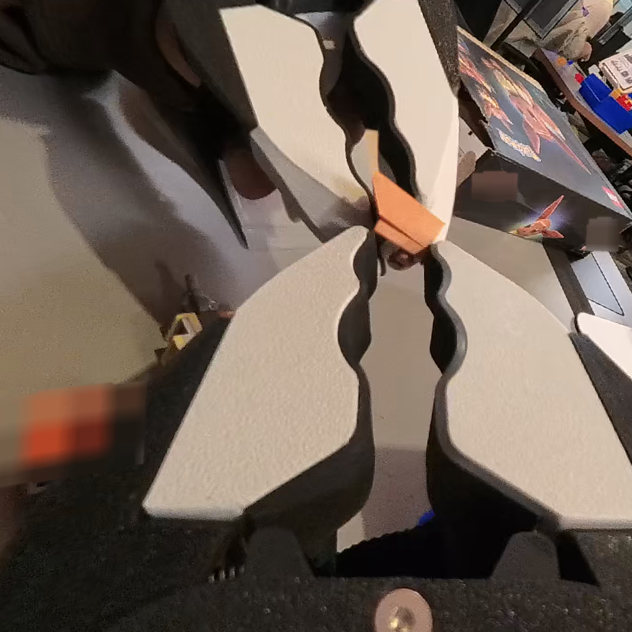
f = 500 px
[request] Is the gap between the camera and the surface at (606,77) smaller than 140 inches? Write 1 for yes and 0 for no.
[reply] 1
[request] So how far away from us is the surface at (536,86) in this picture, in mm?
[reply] 599
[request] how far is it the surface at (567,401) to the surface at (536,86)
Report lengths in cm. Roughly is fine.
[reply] 67
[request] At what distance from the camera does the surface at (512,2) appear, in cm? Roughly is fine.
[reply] 177
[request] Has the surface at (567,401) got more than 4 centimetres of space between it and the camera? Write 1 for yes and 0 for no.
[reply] 1
